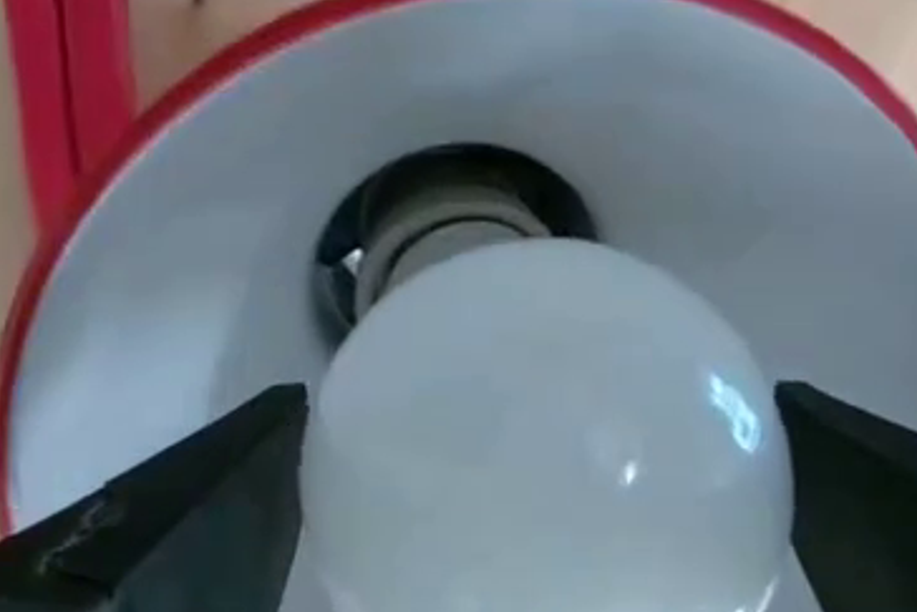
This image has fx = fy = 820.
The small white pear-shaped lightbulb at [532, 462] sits 21 millimeters from the gripper's fingertips.
